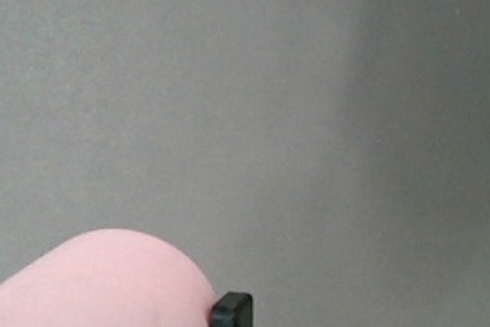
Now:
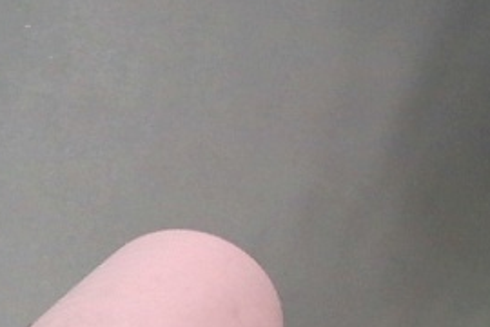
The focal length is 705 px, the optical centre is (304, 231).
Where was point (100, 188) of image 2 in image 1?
[49, 199]
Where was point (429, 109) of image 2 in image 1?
[377, 60]
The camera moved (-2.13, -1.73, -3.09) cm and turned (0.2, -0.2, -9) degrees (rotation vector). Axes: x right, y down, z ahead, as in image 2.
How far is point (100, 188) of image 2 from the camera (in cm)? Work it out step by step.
Match in image 1: (49, 199)
Lens distortion: small
Without the rotation = (49, 199) rotated by (-0.2, 0.2, 9) degrees = (60, 162)
Disparity in x = 60 - 100 = -40 px
Pixels from centre = 60 - 304 = -244 px
Depth = (focal length * move right - pixels from centre * move ahead) / disparity = (705 * (-2.13) - (-244) * (-3.09)) / (-40) = (-1501.65 - 753.96) / (-40) = -2255.61 / (-40) = 56.4 cm
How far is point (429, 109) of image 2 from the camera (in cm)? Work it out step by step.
Match in image 1: (377, 60)
Lens distortion: small
Without the rotation = (377, 60) rotated by (-0.2, 0.2, 9) degrees = (405, 76)
Disparity in y = 76 - 109 = -33 px
Pixels from centre = 76 - 231 = -155 px
Depth = (focal length * move down - pixels from centre * move ahead) / disparity = (705 * (-1.73) - (-155) * (-3.09)) / (-33) = (-1219.65 - 478.95) / (-33) = -1698.6 / (-33) = 51.5 cm
